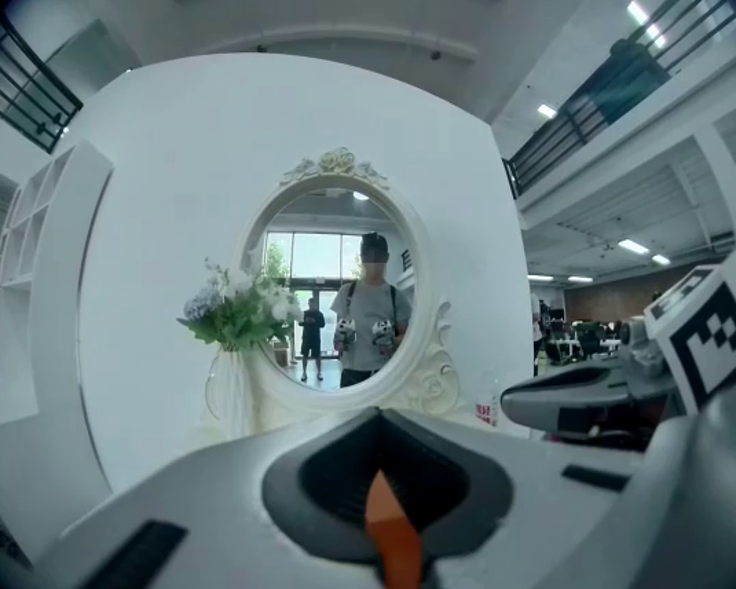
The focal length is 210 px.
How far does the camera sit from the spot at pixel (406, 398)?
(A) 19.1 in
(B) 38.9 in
A

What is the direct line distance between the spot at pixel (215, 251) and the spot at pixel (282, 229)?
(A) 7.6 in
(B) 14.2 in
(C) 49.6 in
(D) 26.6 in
A

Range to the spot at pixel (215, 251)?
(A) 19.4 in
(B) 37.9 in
A

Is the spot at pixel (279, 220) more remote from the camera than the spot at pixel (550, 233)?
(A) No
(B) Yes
A

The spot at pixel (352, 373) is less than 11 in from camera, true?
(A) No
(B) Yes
A

